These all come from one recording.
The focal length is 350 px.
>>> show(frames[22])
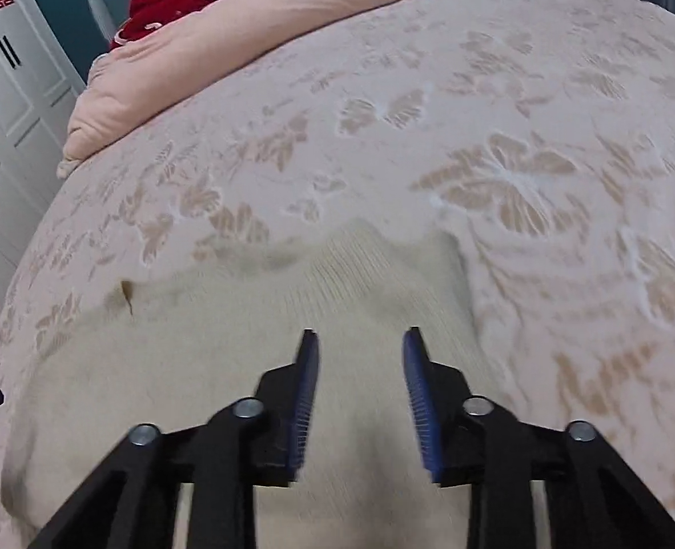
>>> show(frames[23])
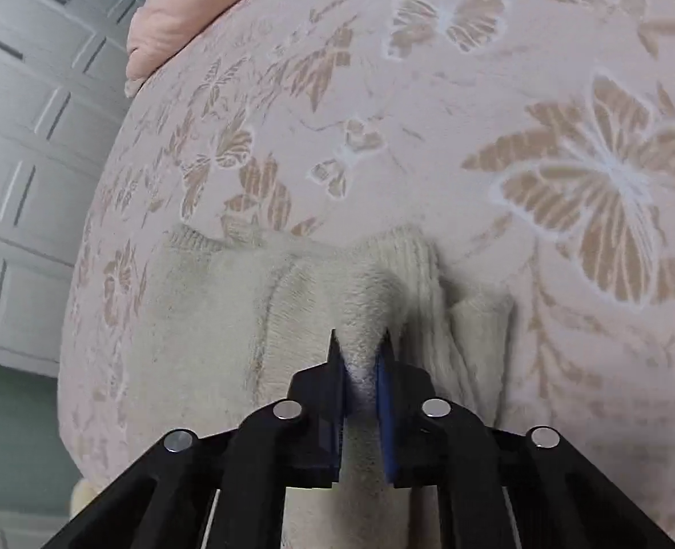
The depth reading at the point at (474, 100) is 0.199 m.
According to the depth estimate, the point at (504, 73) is 0.190 m from the camera.
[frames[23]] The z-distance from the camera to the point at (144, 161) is 0.560 m.
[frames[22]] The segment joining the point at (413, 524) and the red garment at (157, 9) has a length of 1.473 m.
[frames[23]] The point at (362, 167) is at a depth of 0.239 m.
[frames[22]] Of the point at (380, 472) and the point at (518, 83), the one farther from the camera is the point at (518, 83).
